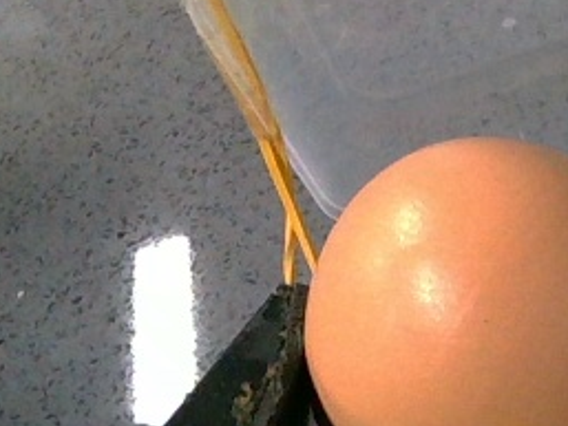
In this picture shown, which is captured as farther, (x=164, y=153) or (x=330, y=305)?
(x=164, y=153)

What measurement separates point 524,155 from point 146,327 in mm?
189

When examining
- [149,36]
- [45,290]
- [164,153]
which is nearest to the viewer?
[45,290]

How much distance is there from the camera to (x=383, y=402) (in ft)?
0.272

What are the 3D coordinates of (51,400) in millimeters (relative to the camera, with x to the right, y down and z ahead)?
(-63, 51, 261)

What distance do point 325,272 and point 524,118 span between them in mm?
148

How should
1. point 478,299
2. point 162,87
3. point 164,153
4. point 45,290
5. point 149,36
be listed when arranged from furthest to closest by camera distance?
1. point 149,36
2. point 162,87
3. point 164,153
4. point 45,290
5. point 478,299

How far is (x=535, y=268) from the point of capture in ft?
0.266

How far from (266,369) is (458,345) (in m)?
0.018

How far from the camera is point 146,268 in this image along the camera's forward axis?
0.917 ft

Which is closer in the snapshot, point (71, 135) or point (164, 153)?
point (164, 153)

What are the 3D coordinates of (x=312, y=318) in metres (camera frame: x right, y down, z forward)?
(0.003, 0.011, 0.091)

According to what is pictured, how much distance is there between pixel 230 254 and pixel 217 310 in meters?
0.019

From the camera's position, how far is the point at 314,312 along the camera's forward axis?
91mm

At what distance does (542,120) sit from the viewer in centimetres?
22.4

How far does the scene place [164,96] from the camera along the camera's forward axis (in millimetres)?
332

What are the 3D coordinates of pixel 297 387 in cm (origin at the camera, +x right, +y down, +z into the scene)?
(0.2, 1.7, 9.0)

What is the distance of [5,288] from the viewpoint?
0.297 meters

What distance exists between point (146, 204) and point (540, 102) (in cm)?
13.7

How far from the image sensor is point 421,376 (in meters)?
0.081

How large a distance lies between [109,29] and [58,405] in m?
0.174

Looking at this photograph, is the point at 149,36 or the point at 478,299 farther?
the point at 149,36

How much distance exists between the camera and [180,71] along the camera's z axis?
340 millimetres
